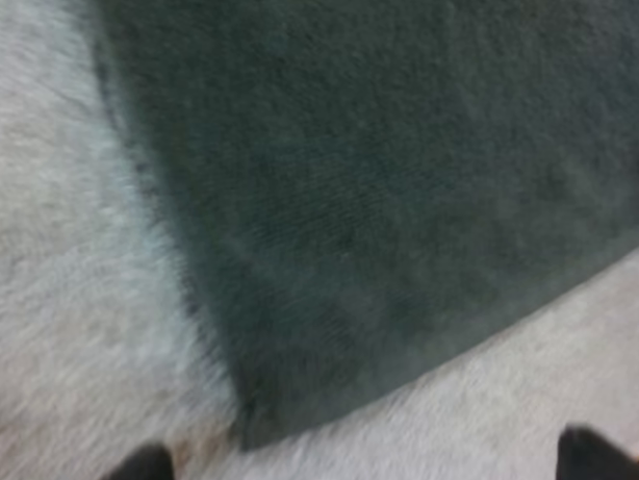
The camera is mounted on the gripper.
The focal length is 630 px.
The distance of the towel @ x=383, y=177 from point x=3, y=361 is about 13 centimetres.
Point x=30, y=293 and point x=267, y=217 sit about 7 centimetres from each other.
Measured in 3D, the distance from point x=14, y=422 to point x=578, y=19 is 26 centimetres.
